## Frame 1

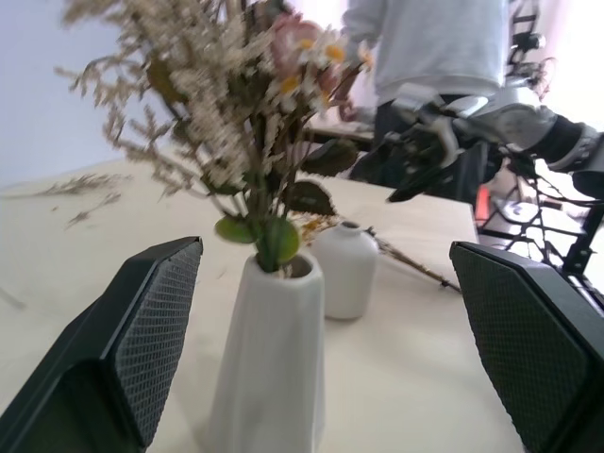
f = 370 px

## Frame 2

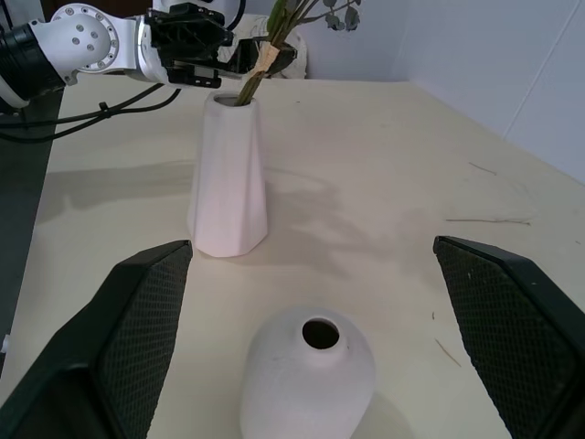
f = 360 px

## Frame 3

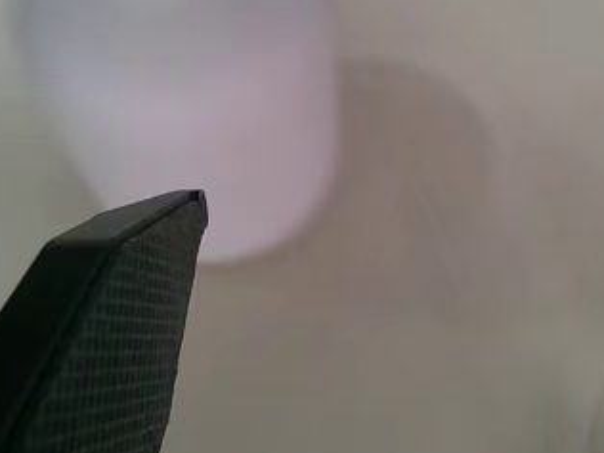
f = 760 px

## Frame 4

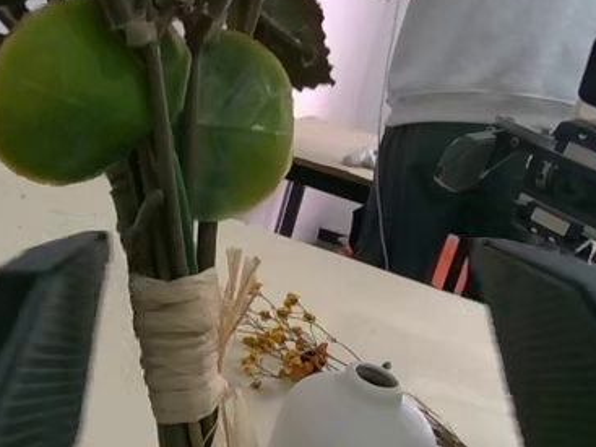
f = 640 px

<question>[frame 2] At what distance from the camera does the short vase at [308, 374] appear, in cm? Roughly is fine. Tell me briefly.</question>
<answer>16 cm, roughly.</answer>
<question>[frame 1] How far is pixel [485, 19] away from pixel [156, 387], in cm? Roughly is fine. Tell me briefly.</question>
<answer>Around 118 cm, point to point.</answer>
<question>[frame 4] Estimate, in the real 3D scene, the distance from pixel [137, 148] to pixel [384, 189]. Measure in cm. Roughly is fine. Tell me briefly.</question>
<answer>100 cm</answer>
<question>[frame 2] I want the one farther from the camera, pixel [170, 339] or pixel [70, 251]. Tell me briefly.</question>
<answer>That would be pixel [70, 251].</answer>
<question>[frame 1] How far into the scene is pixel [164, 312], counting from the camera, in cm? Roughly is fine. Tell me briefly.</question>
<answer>It's 8 cm away.</answer>
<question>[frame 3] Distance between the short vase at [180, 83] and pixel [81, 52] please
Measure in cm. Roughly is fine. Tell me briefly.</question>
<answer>approx 2 cm</answer>
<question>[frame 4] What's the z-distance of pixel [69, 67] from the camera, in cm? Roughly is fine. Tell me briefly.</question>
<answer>About 10 cm.</answer>
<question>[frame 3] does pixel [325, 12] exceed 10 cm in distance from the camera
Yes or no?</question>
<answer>yes</answer>
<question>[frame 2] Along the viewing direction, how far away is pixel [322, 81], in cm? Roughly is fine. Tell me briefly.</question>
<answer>It's about 77 cm away.</answer>
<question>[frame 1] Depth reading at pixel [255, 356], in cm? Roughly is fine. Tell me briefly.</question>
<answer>It's roughly 20 cm from the lens.</answer>
